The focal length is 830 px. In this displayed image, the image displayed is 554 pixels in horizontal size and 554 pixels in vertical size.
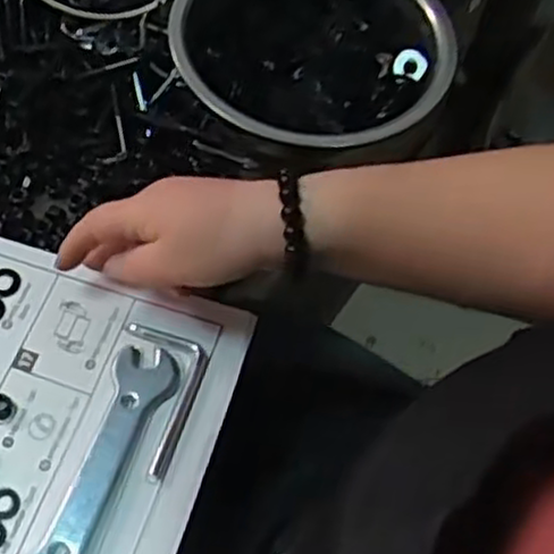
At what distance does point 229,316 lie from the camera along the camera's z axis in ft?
1.570

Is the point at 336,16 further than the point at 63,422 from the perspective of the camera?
Yes

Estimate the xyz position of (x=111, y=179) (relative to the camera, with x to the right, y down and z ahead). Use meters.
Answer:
(-0.107, -0.063, 0.527)

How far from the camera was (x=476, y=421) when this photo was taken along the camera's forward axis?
30.0cm

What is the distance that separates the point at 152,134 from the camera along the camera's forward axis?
544 mm

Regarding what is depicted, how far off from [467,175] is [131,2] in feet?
0.848

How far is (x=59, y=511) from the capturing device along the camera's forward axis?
0.405 metres

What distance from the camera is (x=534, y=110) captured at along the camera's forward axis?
1.305 m

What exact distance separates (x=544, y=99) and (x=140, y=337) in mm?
1005

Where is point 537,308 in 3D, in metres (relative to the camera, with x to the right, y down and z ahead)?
(0.126, 0.015, 0.430)

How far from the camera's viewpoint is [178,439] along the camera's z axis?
0.437 m

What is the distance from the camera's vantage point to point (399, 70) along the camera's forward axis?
1.811ft

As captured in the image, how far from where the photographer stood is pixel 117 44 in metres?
0.567

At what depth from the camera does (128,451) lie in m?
0.427

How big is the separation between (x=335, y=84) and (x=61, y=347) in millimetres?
247

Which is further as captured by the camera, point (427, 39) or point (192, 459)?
point (427, 39)

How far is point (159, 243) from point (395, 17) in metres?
0.276

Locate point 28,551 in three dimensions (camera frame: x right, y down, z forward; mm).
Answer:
(-122, 135, 395)

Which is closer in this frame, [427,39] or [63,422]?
[63,422]

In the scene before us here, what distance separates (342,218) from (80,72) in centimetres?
25.0

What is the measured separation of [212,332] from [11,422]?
0.400 ft
